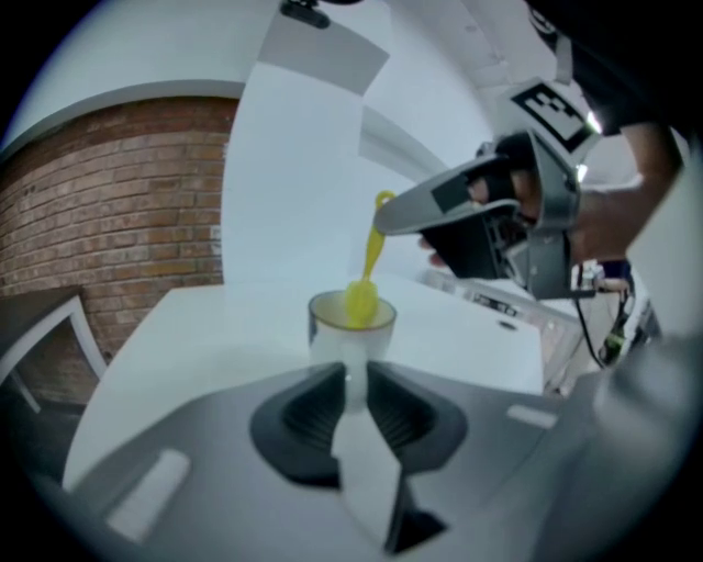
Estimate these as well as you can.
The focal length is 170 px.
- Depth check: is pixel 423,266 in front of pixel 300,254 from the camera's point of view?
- no
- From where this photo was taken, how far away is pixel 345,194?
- 527mm, roughly.
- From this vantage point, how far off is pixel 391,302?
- Approximately 416mm.
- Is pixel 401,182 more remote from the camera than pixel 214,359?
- yes
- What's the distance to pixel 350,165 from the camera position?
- Somewhere near 503mm.
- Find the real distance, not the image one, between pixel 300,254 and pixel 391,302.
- 314mm or so.
